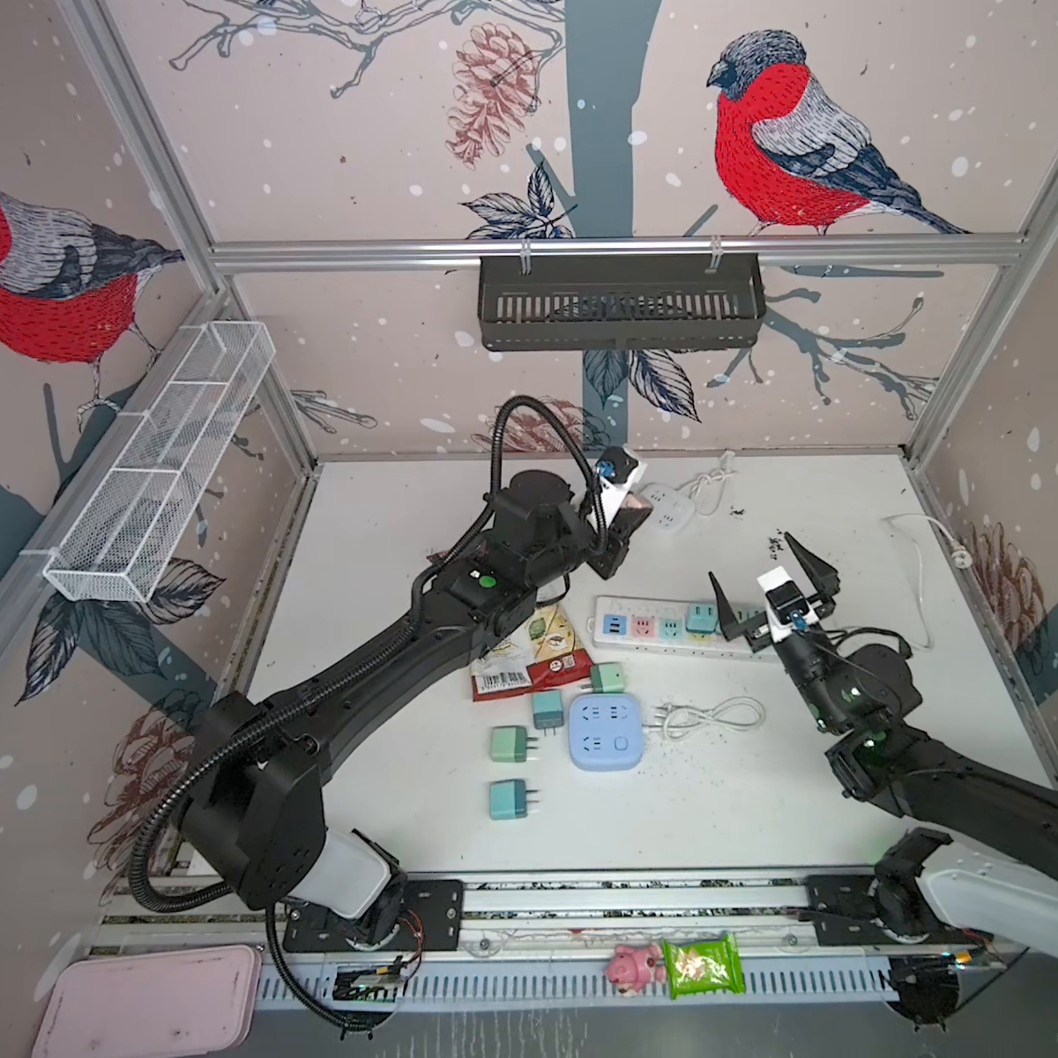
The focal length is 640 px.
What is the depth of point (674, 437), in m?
1.254
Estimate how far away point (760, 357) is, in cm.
112.2
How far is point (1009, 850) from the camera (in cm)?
51.7
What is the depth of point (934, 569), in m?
1.075
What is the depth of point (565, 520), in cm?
60.6
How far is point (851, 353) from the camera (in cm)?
111.8
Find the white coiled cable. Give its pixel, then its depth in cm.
(737, 710), 90.5 cm
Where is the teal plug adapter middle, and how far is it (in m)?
(547, 706), 0.901 m
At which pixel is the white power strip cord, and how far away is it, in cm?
(962, 557), 110.5 cm
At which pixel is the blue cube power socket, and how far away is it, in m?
(606, 733), 0.891 m
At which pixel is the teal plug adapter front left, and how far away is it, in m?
(511, 793), 0.819 m
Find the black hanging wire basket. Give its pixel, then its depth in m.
(525, 301), 0.956 m
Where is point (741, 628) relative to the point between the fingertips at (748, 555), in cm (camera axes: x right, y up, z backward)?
-2.4, -7.4, 6.0
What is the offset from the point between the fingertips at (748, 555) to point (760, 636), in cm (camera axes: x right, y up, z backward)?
-0.3, -8.3, 6.1
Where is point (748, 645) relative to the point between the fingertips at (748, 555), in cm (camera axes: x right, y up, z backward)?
-1.5, -9.4, 5.6
